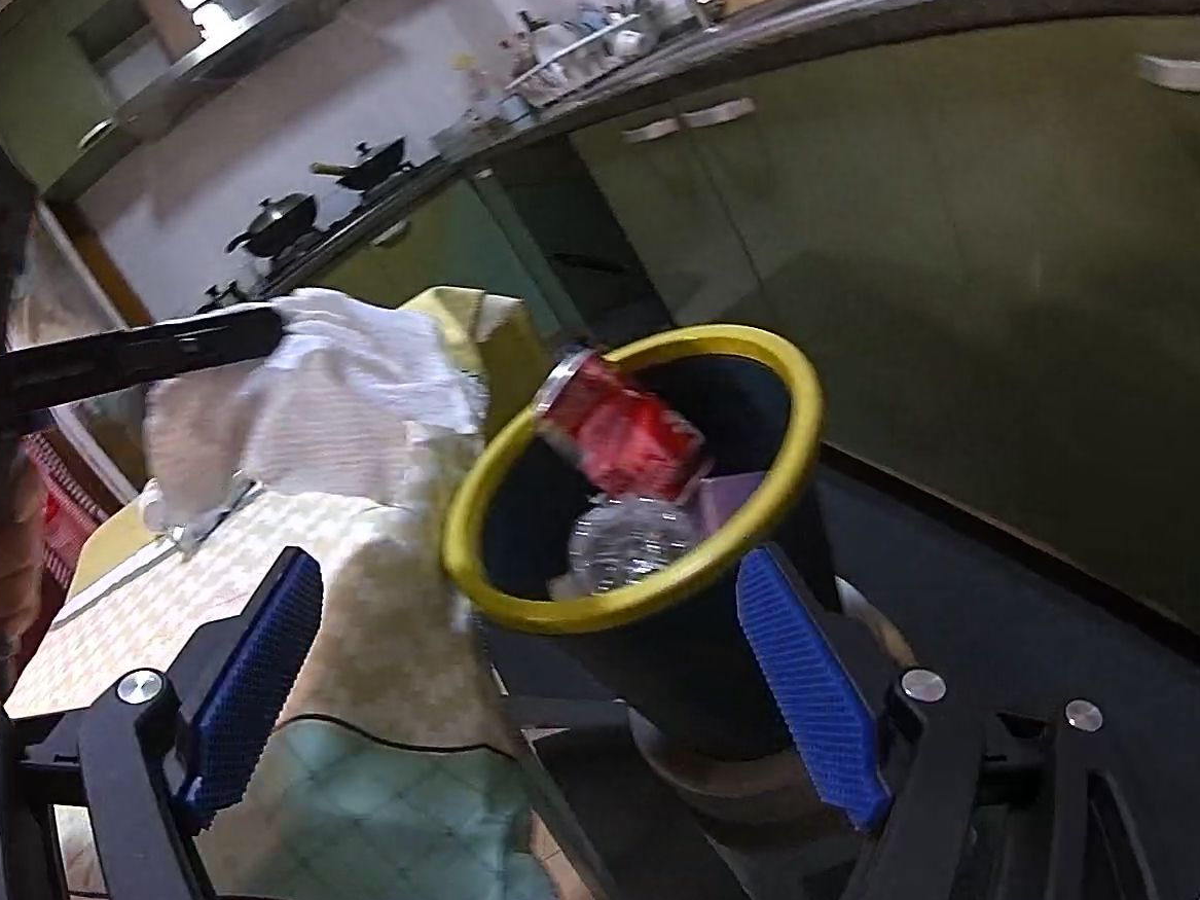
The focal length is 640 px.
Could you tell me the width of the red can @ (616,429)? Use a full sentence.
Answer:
From the image, the width of the red can @ (616,429) is estimated at 2.6 inches.
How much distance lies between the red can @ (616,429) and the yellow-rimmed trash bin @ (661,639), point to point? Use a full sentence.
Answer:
The 3D distance between the red can @ (616,429) and the yellow-rimmed trash bin @ (661,639) comes to 5.6 inches.
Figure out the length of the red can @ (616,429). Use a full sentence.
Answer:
The longest visible dimension of the red can @ (616,429) is 4.5 inches.
